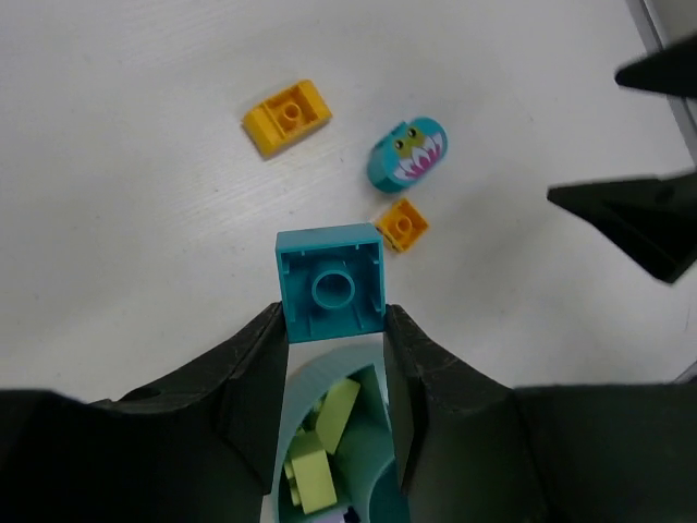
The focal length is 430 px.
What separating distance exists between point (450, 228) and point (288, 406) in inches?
8.05

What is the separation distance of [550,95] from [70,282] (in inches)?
17.25

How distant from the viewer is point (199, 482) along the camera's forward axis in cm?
6.5

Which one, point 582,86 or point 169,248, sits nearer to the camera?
point 169,248

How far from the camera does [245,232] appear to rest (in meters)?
0.32

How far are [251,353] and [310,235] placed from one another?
0.149ft

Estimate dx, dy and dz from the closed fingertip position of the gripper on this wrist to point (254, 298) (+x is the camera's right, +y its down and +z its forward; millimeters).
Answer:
(-67, 6, 169)

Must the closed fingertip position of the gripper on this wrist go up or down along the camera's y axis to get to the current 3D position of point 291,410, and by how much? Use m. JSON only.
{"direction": "down", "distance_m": 0.067}

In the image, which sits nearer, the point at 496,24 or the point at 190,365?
the point at 190,365

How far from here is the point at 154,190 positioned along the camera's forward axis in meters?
0.30

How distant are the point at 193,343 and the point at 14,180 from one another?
0.16 metres

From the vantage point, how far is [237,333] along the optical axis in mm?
114

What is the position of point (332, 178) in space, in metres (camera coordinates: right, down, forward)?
(-0.015, -0.071, 0.340)

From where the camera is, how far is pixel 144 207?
299 millimetres

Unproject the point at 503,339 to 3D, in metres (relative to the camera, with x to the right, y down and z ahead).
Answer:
(0.136, 0.064, 0.380)

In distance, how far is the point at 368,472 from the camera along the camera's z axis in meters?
0.22

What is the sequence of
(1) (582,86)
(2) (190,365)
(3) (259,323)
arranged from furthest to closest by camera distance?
(1) (582,86) → (3) (259,323) → (2) (190,365)

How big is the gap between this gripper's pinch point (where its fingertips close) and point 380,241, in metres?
0.04

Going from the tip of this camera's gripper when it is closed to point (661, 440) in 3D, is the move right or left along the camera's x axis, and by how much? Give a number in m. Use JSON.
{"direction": "right", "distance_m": 0.029}

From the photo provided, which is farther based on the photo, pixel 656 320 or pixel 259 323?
pixel 656 320

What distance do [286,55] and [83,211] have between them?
19.1 centimetres

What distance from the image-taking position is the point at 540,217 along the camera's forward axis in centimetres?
39.7

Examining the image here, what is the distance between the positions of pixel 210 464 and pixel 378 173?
0.29 m

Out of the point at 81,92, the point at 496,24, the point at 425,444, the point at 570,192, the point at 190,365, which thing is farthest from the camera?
the point at 496,24

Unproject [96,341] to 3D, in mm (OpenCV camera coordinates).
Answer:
(-173, 50, 287)

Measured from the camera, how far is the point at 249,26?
0.33m

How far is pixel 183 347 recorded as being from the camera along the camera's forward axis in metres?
0.30
